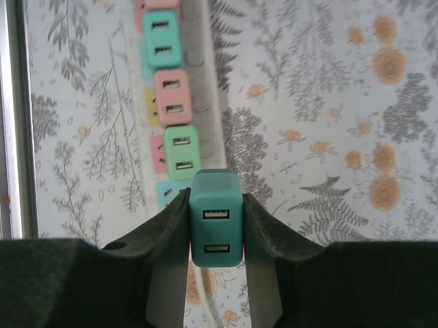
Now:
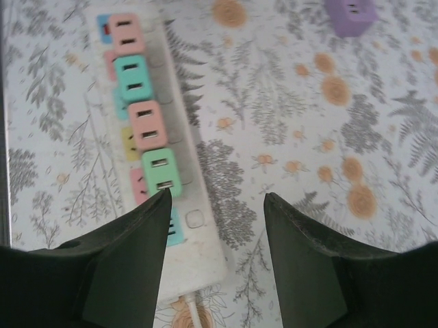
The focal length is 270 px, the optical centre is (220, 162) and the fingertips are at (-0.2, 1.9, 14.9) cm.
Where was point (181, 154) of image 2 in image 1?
[204, 124]
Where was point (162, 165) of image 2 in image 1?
[184, 143]
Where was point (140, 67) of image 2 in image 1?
[171, 26]
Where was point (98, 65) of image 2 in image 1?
[125, 10]
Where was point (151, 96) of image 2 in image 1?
[180, 64]
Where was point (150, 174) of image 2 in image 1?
[171, 153]
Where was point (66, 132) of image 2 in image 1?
[89, 81]
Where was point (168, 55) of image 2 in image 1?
[204, 5]
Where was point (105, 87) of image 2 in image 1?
[131, 39]
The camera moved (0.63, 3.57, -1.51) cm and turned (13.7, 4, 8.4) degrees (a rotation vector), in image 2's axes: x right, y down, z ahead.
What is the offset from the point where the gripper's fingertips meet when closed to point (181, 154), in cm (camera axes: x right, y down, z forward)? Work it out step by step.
In image 1: (204, 124)
Lens distortion: small
Corrected for the turn = (204, 124) rotated by (-13.7, -4, -8.4) degrees = (184, 193)
Parallax in y = 193 - 154 = 39 px
Pixels from centre = 193 - 162 = 31 px
Depth = (focal length × move down - pixels from centre × move ahead) / parallax = (270 × 3.57 - 31 × (-1.51)) / 39 = (963.9 - (-46.81)) / 39 = 1010.71 / 39 = 25.9 cm
Right of the camera = (x - centre x) × depth / focal length = (181 - 220) × 25.9 / 270 = -3.7 cm
Down from the camera = (y - centre y) × depth / focal length = (154 - 162) × 25.9 / 270 = -0.8 cm
From the fingertips = (right, down, depth) - fingertips = (-3.7, -0.8, 25.9) - (-0.2, 1.9, 14.9) = (-3.5, -2.7, 11.0) cm
Between the fingers? no
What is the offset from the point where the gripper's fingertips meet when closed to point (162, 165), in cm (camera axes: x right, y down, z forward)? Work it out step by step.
In image 1: (184, 143)
Lens distortion: small
Corrected for the turn = (184, 143) rotated by (-13.7, -4, -8.4) degrees = (166, 215)
Parallax in y = 215 - 165 = 50 px
Pixels from centre = 215 - 162 = 53 px
Depth = (focal length × move down - pixels from centre × move ahead) / parallax = (270 × 3.57 - 53 × (-1.51)) / 50 = (963.9 - (-80.03)) / 50 = 1043.93 / 50 = 20.9 cm
Right of the camera = (x - centre x) × depth / focal length = (162 - 220) × 20.9 / 270 = -4.5 cm
Down from the camera = (y - centre y) × depth / focal length = (165 - 162) × 20.9 / 270 = 0.2 cm
From the fingertips = (right, down, depth) - fingertips = (-4.5, 0.2, 20.9) - (-0.2, 1.9, 14.9) = (-4.3, -1.7, 6.0) cm
Between the fingers? no
